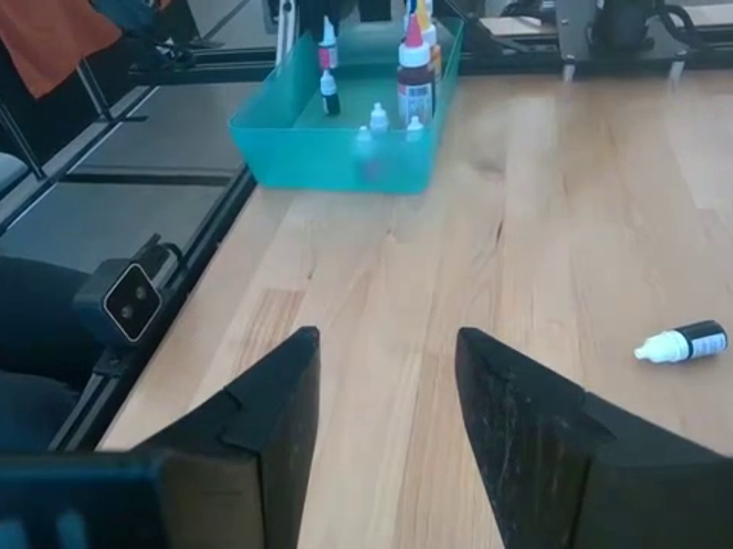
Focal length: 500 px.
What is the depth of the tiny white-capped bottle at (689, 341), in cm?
26.9
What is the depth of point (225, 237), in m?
0.45
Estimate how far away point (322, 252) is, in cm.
40.2
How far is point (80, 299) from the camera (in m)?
0.32
